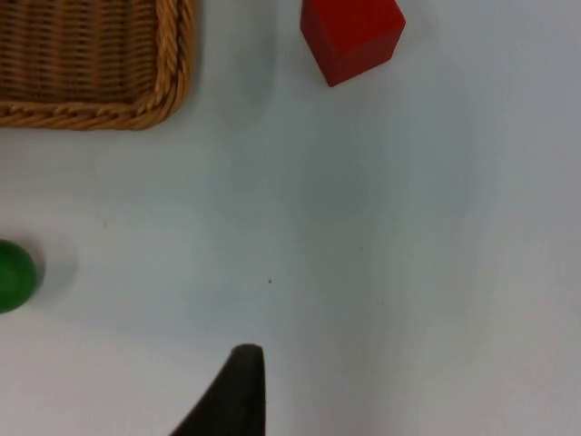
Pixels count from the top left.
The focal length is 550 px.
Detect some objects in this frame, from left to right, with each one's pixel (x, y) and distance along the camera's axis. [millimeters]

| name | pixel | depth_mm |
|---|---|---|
| brown wicker basket | [72, 64] | 362 |
| red block | [347, 39] | 336 |

